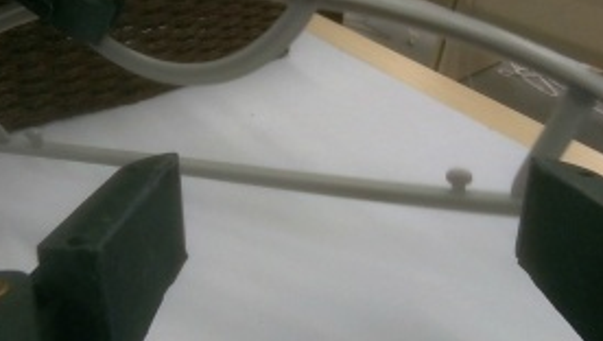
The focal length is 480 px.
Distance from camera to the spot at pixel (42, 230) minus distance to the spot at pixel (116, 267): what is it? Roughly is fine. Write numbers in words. Twenty-three centimetres
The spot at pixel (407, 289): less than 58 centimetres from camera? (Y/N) Y
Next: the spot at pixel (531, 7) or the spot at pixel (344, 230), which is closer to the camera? The spot at pixel (344, 230)
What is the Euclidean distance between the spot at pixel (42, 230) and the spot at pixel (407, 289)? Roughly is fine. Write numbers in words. Twenty-three centimetres
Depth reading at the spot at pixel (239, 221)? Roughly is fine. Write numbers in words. Thirty-two centimetres
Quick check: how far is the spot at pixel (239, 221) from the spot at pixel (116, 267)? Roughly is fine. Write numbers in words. Twenty-five centimetres
